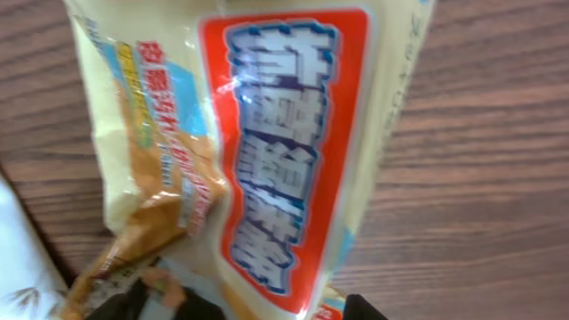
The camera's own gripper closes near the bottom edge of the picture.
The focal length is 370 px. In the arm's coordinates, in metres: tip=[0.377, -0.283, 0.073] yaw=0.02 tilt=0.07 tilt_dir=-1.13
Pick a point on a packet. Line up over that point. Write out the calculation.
Packet: pixel (248, 70)
Where the gripper would land: (226, 243)
Gap right in the image ≈ 0.006 m
Gap up in the image ≈ 0.055 m
Image right, in the arm's axes = (cos(yaw), sin(yaw)) = (cos(0.02), sin(0.02)) = (1.000, 0.020)
Image up, in the arm's axes = (-sin(yaw), cos(yaw)) = (-0.020, 1.000)
Move = gap right × image right + gap up × image up = 0.006 × (1.000, 0.020) + 0.055 × (-0.020, 1.000) = (0.005, 0.055) m
Target = tip + move = (0.377, -0.283) + (0.005, 0.055) = (0.382, -0.228) m
Distance to move = √(0.005² + 0.055²) = 0.055 m
Lined up already (within 0.02 m)? 0.055 ≥ 0.02, so no
